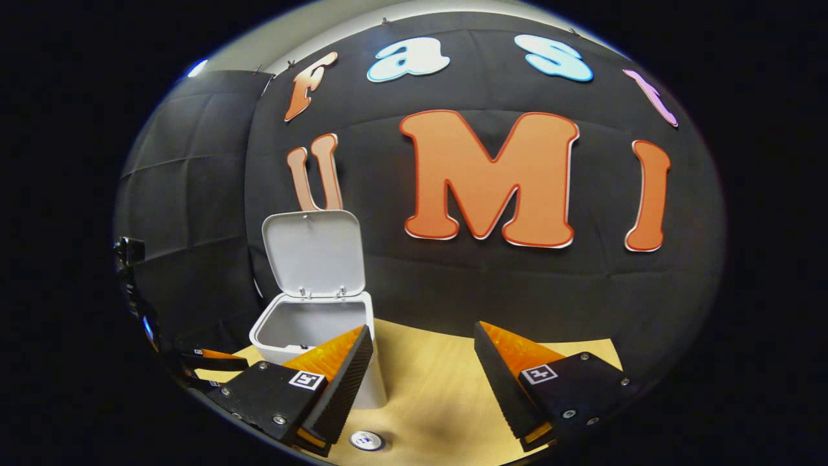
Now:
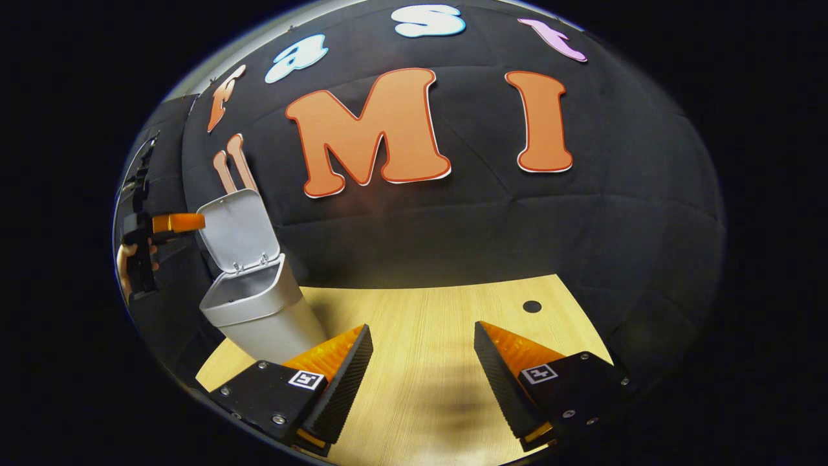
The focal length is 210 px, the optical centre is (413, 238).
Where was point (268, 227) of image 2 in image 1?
[357, 261]
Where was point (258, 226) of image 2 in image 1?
[344, 256]
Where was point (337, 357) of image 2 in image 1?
on the gripper
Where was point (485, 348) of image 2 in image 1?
on the gripper
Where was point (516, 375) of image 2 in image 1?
on the gripper
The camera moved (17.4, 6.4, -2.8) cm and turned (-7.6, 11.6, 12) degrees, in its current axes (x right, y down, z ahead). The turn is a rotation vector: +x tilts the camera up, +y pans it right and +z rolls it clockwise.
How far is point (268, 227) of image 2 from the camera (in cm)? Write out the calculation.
Same point in image 1: (357, 261)
Lens distortion: too large to triangulate
Depth ≈ 45.4 cm
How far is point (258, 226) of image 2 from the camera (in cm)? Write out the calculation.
Same point in image 1: (344, 256)
Lens distortion: too large to triangulate
Depth ≈ 44.1 cm
